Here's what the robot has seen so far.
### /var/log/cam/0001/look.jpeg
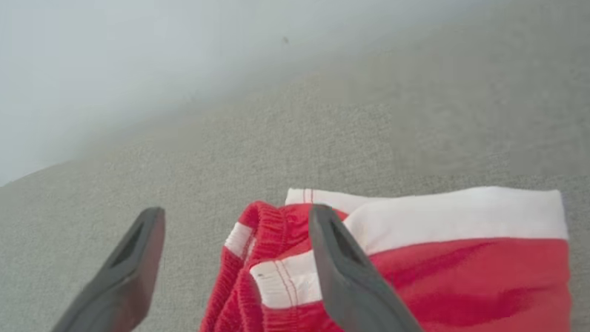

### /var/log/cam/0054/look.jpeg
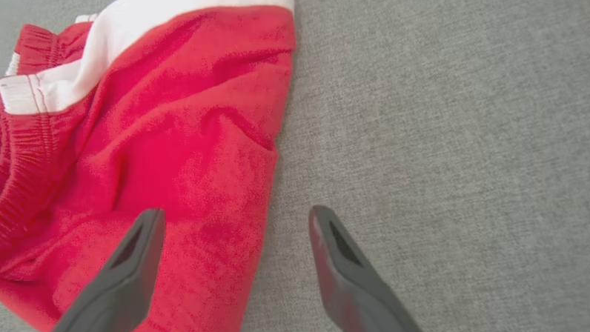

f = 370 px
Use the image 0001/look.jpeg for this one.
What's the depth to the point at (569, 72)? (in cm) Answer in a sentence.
Along the camera's viewing axis, the point at (569, 72) is 25.2cm out.
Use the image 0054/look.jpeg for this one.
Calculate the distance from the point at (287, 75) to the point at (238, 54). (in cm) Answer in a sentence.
A straight line from the point at (287, 75) to the point at (238, 54) would be 2.2cm long.
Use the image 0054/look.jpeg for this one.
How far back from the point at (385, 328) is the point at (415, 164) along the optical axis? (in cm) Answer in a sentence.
Along the optical axis, the point at (415, 164) lies beyond the point at (385, 328) by 7.1cm.
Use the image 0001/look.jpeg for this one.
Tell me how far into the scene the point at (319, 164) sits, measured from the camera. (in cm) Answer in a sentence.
The point at (319, 164) is at a depth of 24.9cm.
